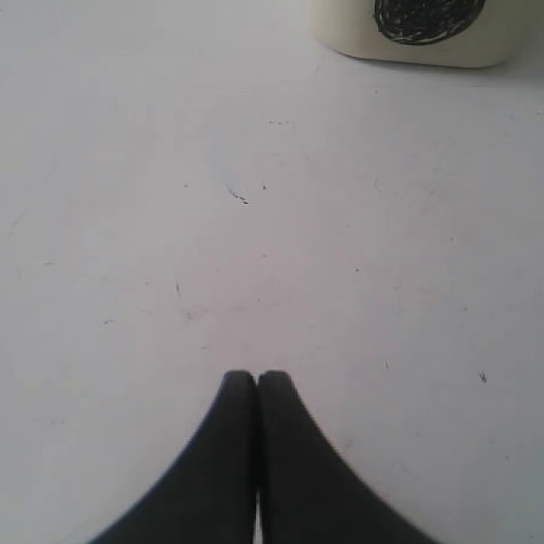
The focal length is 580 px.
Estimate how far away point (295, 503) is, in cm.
7.2
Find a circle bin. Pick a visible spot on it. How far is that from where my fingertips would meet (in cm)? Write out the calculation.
Where the fingertips would meet: at (256, 413), depth ≈ 12.0 cm
Circle bin: at (416, 29), depth ≈ 37.8 cm
Ahead = object depth − fingertip depth = 37.8 − 12.0 = 25.8 cm
Right of the fingertips ≈ 10.7 cm
Down from the fingertips ≈ -17.9 cm
Total distance = √(ahead² + right² + down²) = √(25.8² + 10.7² + (-17.9)²) = 33.2 cm
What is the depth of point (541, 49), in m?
0.435
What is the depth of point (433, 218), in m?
0.311
